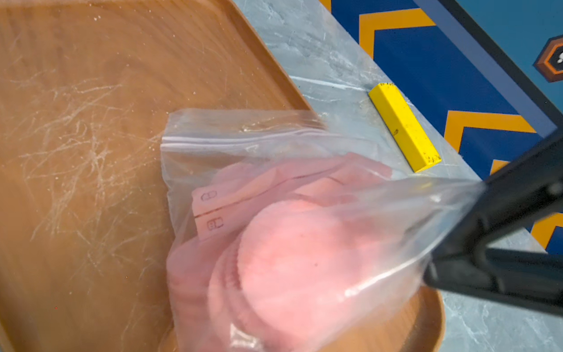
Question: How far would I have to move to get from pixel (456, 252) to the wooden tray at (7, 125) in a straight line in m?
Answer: 0.189 m

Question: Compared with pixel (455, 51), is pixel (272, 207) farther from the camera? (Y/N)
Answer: N

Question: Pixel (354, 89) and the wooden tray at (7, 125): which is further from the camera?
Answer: pixel (354, 89)

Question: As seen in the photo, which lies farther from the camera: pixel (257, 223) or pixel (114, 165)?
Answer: pixel (114, 165)

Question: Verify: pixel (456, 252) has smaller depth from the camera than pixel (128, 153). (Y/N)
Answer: Y

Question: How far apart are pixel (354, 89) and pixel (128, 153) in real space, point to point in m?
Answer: 0.239 m

